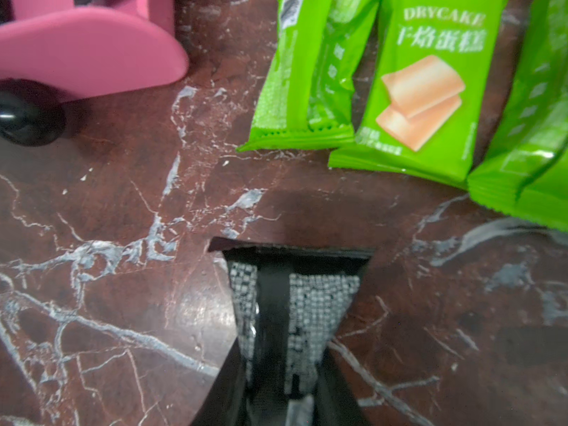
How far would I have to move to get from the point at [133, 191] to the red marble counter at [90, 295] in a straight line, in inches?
approximately 2.4 in
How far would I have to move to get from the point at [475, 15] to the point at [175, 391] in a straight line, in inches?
approximately 7.8 in
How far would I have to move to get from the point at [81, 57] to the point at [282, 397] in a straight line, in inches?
approximately 5.7 in
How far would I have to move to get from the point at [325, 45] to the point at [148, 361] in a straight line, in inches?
approximately 6.4 in
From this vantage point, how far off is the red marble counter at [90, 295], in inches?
approximately 5.3 in
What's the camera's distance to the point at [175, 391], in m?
approximately 0.122 m
